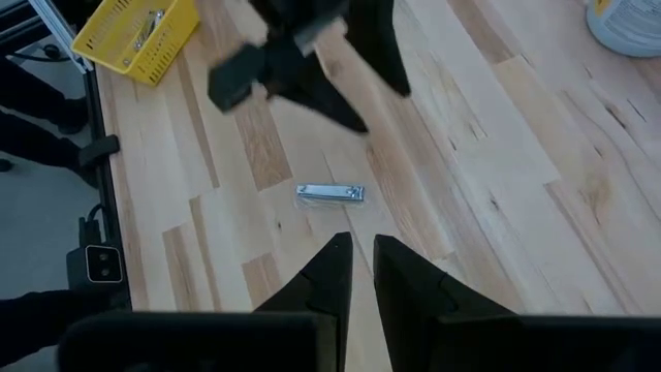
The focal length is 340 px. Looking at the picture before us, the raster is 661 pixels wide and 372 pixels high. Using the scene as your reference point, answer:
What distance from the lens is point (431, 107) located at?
38.8cm

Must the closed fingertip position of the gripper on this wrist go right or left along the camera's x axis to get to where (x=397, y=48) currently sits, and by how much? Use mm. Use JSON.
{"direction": "right", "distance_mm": 39}

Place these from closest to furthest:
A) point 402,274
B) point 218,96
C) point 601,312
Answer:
point 402,274
point 218,96
point 601,312

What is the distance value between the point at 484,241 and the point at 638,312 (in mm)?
139

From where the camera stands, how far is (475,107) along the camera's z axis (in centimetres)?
37.8

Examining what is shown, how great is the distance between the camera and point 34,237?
4.585ft

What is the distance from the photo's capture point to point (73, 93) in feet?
4.908

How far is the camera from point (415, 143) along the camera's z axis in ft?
1.244

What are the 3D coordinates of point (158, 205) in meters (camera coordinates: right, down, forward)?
(-0.217, 0.022, 0.418)

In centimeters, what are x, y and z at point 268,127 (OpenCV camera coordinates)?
(-7.9, -7.5, 42.0)

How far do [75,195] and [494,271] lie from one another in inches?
65.35

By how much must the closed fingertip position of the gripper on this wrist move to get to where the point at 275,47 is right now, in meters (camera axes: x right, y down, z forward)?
(-0.046, -0.107, 0.101)

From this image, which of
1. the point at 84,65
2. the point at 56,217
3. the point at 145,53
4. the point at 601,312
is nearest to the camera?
the point at 601,312

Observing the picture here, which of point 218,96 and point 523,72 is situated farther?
point 523,72

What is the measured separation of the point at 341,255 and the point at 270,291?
0.992 feet

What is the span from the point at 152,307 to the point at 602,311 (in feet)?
1.515

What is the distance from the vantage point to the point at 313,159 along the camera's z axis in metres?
0.397

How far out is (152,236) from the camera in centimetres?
40.8

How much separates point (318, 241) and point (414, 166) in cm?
13.5

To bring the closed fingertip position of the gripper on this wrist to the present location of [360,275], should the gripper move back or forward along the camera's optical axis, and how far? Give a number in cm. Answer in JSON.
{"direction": "forward", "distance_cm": 24.1}

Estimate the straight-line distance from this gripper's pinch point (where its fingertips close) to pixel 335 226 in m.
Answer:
0.262

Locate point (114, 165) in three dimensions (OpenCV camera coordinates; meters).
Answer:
(-0.293, -0.029, 0.447)

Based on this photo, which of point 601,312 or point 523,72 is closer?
point 601,312

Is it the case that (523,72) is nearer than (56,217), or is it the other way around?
(523,72)

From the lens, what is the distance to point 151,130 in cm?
45.3

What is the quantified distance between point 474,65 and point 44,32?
659 millimetres

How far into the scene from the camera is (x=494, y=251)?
1.093 feet
